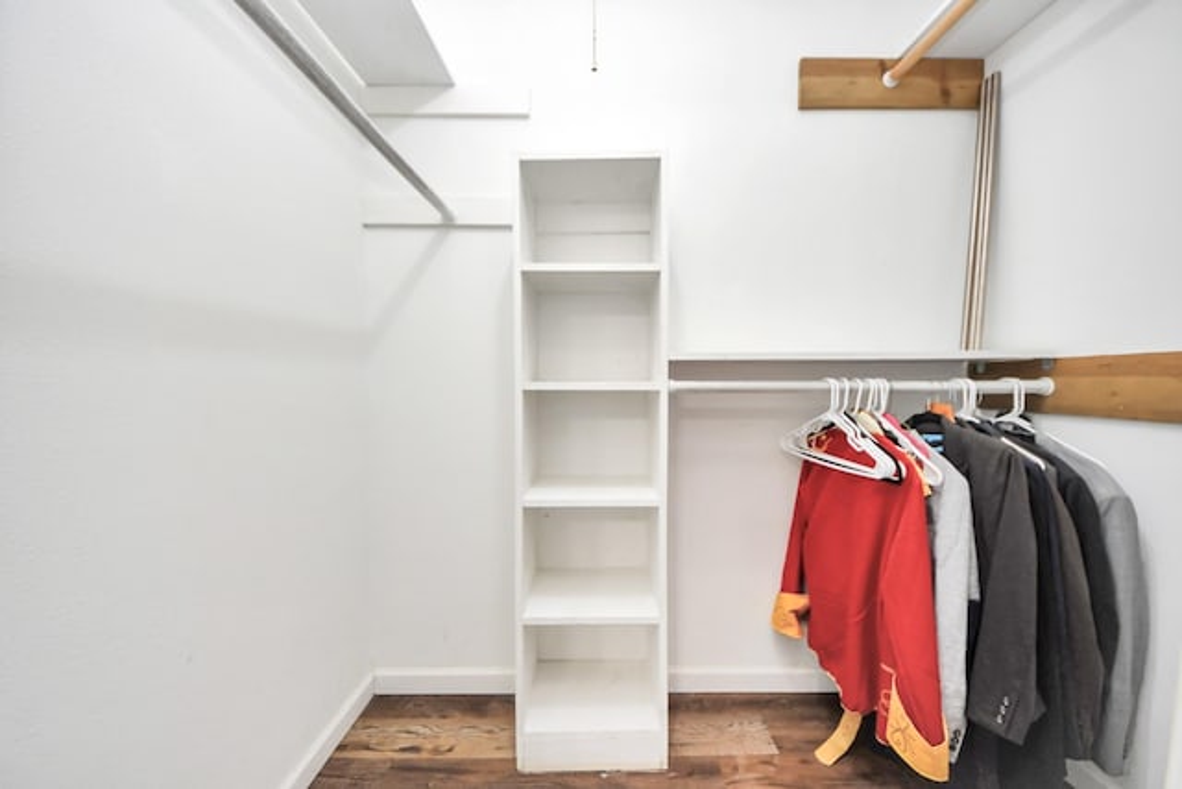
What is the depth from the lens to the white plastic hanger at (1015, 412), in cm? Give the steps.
Opposite edges: (1017, 378), (1045, 472)
Actual span across the line of sight ≈ 29.1 cm
Span in the image = √((1045 − 1017)² + (472 − 378)²) = 98 px
Focal length ≈ 450 px
Depth = focal length × actual span / span in the image = 450 × 29.1 / 98 = 133.6 cm
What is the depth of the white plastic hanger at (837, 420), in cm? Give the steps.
Opposite edges: (783, 448), (890, 383)
Actual span across the line of sight ≈ 37.0 cm
Span in the image = √((890 − 783)² + (448 − 383)²) = 125 px
Depth = focal length × actual span / span in the image = 450 × 37.0 / 125 = 133.2 cm
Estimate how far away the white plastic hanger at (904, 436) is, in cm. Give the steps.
Opposite edges: (873, 380), (940, 486)
Actual span across the line of sight ≈ 34.9 cm
Span in the image = √((940 − 873)² + (486 − 380)²) = 125 px
Depth = focal length × actual span / span in the image = 450 × 34.9 / 125 = 125.6 cm
